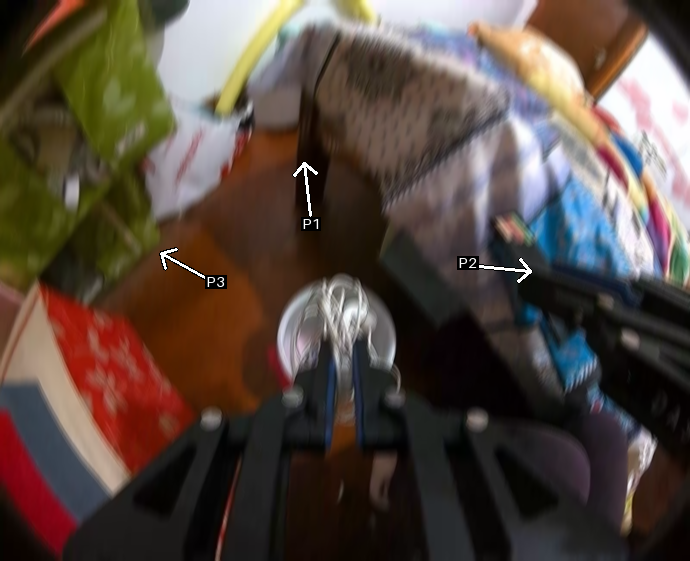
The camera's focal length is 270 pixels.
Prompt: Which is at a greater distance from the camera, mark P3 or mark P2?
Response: mark P3

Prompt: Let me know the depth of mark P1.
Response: 49.4 cm

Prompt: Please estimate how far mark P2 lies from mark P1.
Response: 48.7 cm

